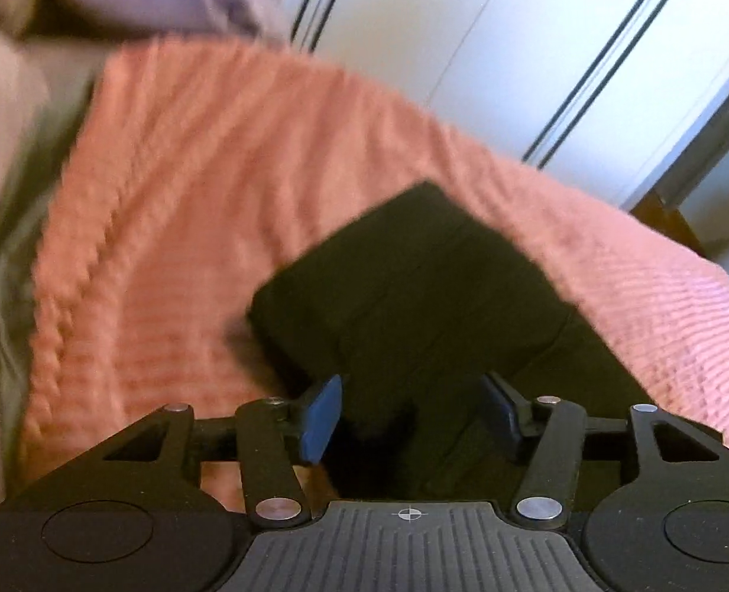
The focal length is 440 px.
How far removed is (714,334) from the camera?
1.599 feet

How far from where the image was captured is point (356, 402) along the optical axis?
0.210m

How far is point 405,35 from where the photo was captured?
1056 mm

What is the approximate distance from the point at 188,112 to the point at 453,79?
3.450 feet

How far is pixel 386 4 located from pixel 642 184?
113.0 centimetres

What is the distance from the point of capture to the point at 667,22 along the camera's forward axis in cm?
90.6

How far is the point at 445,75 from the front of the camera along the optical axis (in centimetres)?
115.2

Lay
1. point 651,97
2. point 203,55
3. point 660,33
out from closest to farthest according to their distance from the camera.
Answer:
point 203,55, point 660,33, point 651,97

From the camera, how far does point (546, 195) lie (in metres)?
0.507

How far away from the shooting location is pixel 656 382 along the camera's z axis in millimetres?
364

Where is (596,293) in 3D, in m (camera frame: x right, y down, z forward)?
(0.233, -0.002, 0.408)

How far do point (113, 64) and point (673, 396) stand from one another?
57.8 cm

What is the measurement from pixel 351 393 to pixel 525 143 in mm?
1335

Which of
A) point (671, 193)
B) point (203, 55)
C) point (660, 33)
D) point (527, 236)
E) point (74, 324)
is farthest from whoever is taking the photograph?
point (671, 193)

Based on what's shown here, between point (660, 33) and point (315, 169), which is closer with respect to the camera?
point (315, 169)

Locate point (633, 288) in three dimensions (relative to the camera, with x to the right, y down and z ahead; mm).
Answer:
(304, -8, 442)

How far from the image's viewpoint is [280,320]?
0.236 meters

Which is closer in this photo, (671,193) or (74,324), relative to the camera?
(74,324)

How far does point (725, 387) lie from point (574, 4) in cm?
106.1

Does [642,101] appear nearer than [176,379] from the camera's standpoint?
No

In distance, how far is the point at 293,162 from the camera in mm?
339

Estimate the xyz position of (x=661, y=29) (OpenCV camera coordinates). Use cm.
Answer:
(86.5, -80.0, 92.9)

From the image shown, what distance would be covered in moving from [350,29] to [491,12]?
38.5 centimetres
